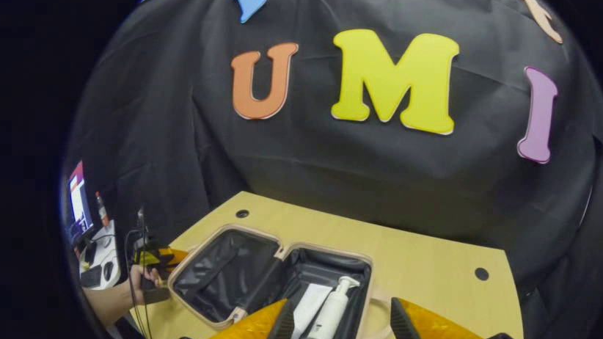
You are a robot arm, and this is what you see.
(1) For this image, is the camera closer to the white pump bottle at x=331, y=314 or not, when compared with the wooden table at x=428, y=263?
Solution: yes
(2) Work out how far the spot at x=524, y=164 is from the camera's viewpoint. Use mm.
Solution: That's 451 mm.
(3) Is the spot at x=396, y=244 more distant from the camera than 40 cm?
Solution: yes
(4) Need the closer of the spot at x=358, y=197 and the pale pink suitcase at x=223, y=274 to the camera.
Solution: Pretty sure it's the pale pink suitcase at x=223, y=274.
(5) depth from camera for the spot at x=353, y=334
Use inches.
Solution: It's roughly 12.6 in from the lens.
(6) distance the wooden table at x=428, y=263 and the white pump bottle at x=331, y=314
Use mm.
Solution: It's about 365 mm.
